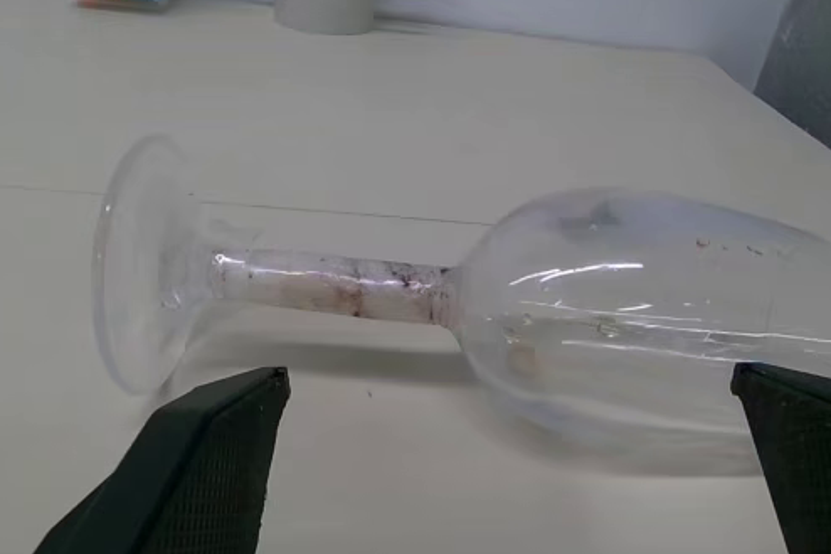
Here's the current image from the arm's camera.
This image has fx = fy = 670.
> Can you tell whether the stem is broader than 30 mm? (Y/N)
N
> Figure out the length of the stem. Use a full sentence.
Lengthwise, the stem comes in at around 71 mm.
> Please tell me the depth of the stem as seen from the camera. Use a full sentence.
From the lens, the stem is about 191 mm away.
